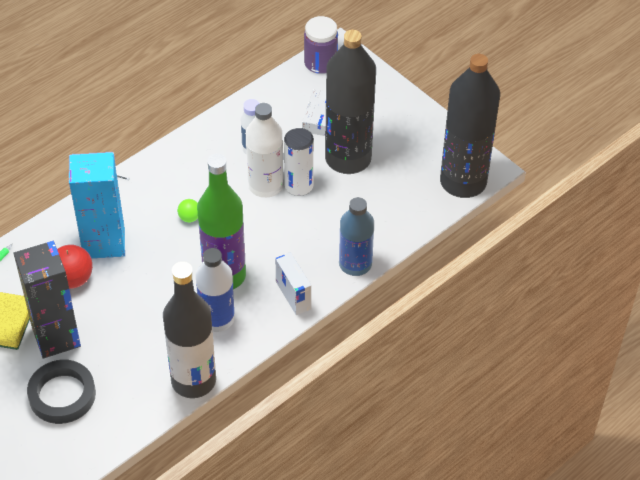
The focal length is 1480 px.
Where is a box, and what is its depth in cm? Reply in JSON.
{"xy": [47, 298], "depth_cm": 237.4}
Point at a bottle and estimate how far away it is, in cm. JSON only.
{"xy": [470, 130], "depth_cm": 257.6}
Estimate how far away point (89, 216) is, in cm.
253.2
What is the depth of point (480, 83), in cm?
251.7
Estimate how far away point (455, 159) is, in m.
2.65
